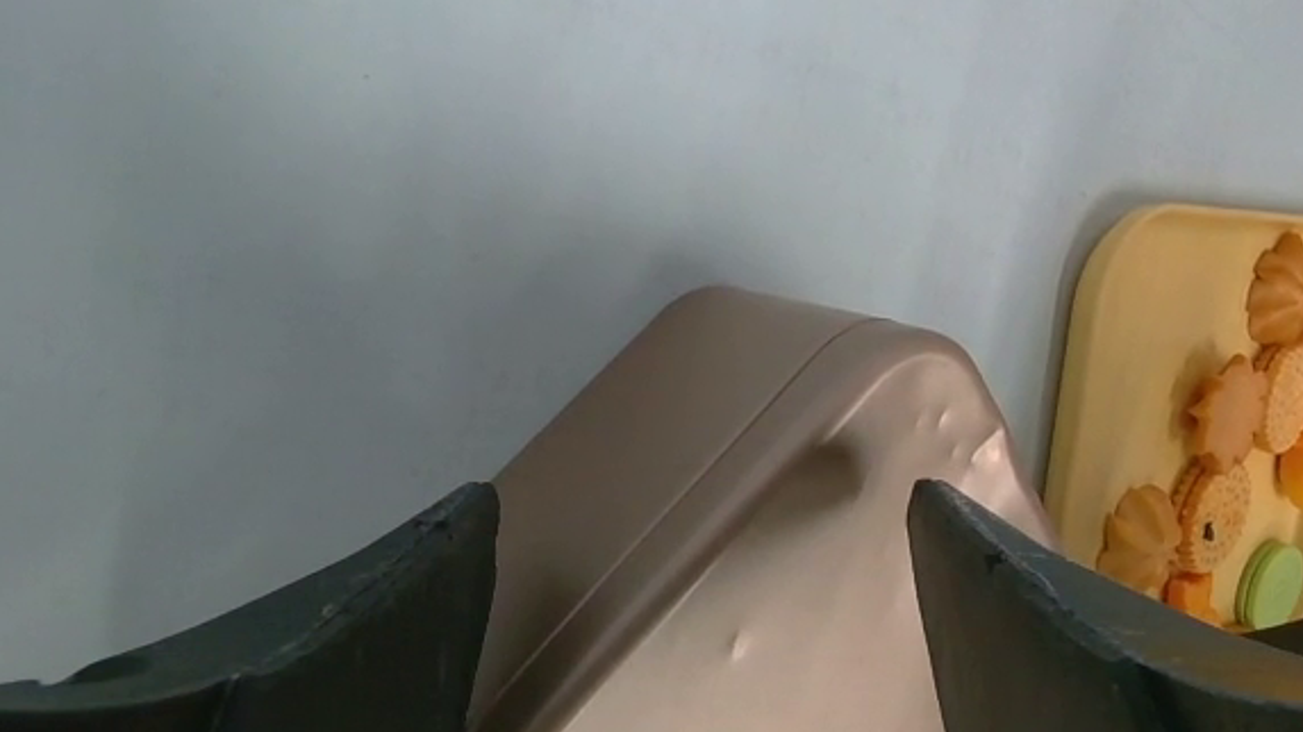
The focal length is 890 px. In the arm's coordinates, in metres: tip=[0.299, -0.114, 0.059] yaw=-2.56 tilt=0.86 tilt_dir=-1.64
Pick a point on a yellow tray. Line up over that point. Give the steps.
Yellow tray: pixel (1156, 321)
Spot straight below the gripper: (701, 503)
Offset right in the picture ~ 0.224 m
Offset up in the picture ~ 0.005 m
Picture right, in the arm's axes = (cos(yaw), sin(yaw)) = (cos(-2.56), sin(-2.56)) = (-0.836, -0.549)
Picture up, in the arm's axes = (-sin(yaw), cos(yaw)) = (0.549, -0.836)
Move = offset right * picture right + offset up * picture up = 0.224 * (-0.836, -0.549) + 0.005 * (0.549, -0.836) = (-0.185, -0.127) m
New position = tip + move = (0.299, -0.114) + (-0.185, -0.127) = (0.114, -0.241) m
Length of the move = sqrt((-0.185)**2 + (-0.127)**2) = 0.224 m
Lined up before the move (within 0.02 m)? 0.224 >= 0.02, so no
